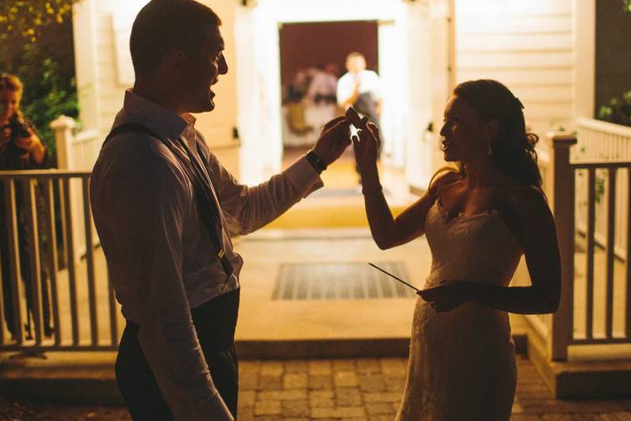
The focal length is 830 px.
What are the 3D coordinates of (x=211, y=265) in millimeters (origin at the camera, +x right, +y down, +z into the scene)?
(-246, 130, 1967)

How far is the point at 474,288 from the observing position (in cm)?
235

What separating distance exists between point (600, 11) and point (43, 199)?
562cm

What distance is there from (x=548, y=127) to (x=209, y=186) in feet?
20.5

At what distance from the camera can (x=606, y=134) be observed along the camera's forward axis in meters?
6.69

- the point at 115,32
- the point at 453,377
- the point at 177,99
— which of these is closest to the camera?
the point at 177,99

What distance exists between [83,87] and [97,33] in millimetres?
513

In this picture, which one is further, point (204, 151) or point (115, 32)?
point (115, 32)

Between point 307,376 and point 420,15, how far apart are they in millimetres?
5175

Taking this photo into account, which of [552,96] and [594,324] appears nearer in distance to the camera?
[594,324]

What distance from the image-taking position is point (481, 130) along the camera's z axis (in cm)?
249

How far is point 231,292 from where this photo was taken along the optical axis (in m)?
2.07

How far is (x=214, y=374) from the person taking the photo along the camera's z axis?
205 centimetres

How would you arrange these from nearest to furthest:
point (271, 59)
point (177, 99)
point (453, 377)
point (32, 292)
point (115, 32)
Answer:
point (177, 99) → point (453, 377) → point (32, 292) → point (115, 32) → point (271, 59)

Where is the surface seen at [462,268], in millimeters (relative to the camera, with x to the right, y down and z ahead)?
(427, 170, 2430)

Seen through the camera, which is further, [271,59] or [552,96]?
[271,59]

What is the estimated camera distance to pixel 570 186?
13.5 feet

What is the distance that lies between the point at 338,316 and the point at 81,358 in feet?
5.01

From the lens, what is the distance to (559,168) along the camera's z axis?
4086mm

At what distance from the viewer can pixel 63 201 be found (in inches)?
164

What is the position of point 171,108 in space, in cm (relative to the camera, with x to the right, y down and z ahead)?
(-34, -24, 197)

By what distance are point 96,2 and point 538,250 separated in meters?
6.12

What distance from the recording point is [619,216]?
6.36m
